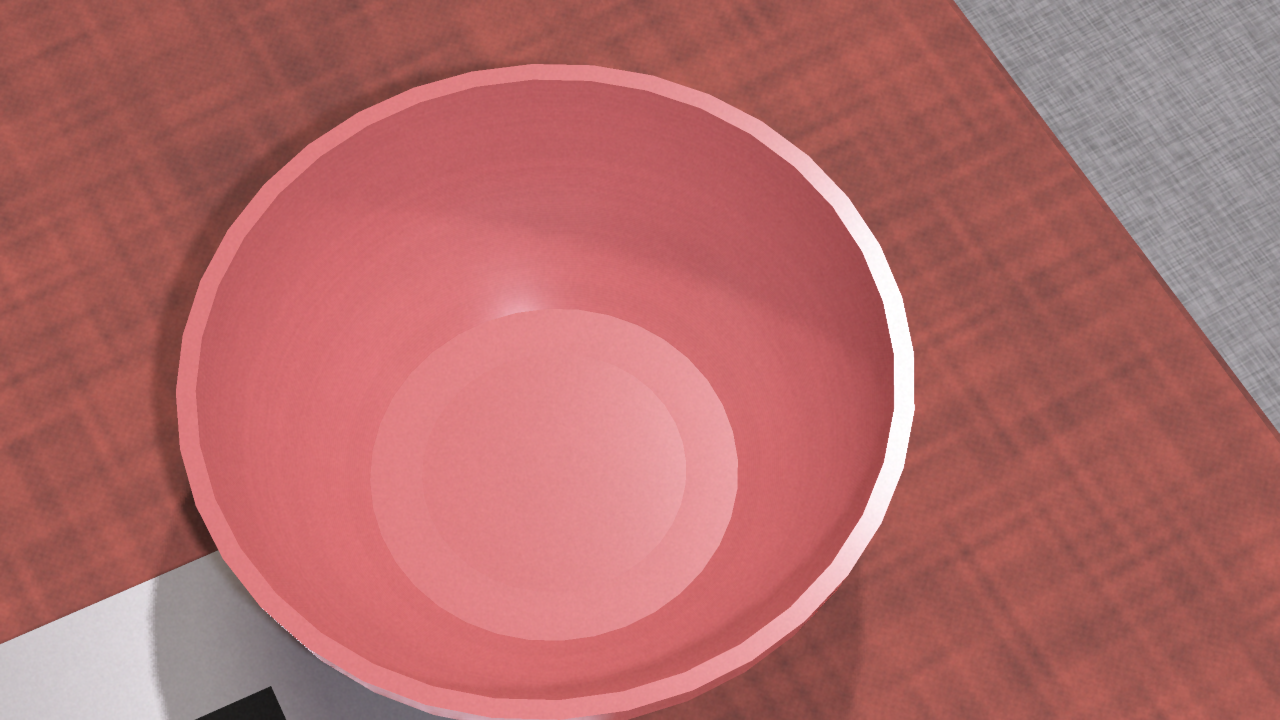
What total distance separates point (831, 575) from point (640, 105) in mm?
89

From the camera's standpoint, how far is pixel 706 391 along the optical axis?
0.478 meters

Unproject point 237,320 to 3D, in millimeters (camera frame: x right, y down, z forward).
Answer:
(-63, -6, 457)

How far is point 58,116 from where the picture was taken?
51.3cm

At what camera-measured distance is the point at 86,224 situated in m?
0.503

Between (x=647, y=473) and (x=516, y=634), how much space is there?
3.5 cm

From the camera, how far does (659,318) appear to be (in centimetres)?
48.3

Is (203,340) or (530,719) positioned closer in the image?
(530,719)

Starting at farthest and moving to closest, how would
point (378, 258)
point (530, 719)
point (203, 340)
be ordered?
point (378, 258) → point (203, 340) → point (530, 719)

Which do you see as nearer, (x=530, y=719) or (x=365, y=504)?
(x=530, y=719)

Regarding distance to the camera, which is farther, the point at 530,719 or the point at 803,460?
the point at 803,460

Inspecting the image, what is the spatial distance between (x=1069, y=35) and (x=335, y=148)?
2.888ft

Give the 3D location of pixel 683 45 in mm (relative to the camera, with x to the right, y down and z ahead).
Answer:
(8, -56, 518)

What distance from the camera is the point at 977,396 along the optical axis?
1.591 feet

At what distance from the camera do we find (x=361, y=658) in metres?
0.420

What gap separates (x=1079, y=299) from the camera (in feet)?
1.618

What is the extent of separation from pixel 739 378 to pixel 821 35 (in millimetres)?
76

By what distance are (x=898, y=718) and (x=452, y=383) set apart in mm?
91

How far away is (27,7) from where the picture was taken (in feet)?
1.719

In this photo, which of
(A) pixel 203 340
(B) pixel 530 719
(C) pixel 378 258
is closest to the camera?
(B) pixel 530 719

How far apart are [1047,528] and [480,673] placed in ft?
0.318

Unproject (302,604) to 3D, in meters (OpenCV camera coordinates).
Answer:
(-0.051, 0.037, 0.440)

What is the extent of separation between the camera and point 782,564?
452 millimetres
